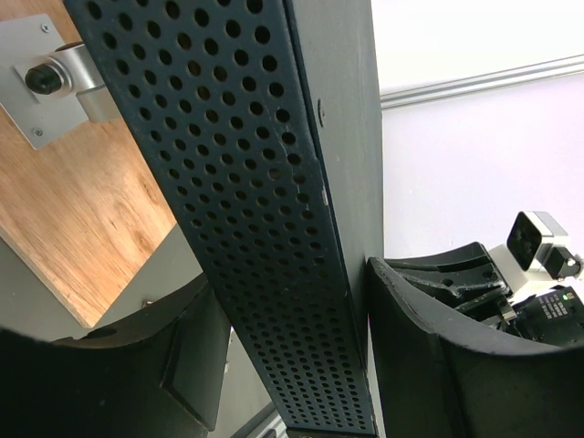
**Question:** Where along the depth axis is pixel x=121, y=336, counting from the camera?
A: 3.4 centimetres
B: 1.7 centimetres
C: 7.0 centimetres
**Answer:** C

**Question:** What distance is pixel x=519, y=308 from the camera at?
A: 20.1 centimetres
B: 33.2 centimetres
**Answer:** B

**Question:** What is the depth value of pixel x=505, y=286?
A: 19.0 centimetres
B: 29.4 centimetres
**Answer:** B

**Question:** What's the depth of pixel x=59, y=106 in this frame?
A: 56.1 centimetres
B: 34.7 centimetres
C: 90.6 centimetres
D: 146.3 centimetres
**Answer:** B

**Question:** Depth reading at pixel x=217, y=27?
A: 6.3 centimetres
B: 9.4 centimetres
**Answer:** A

